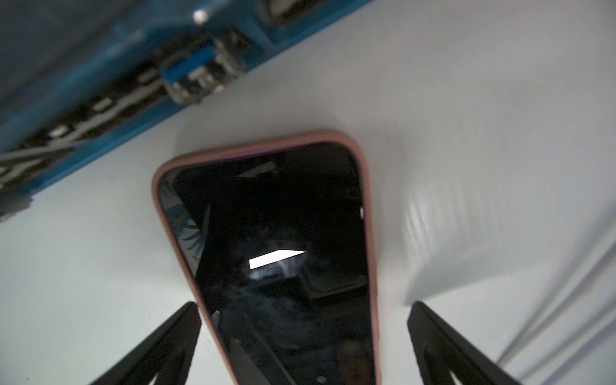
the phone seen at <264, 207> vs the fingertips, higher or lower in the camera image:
higher
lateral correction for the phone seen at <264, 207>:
left
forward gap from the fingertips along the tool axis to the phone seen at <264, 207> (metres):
0.005
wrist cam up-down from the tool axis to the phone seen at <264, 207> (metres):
up 0.047
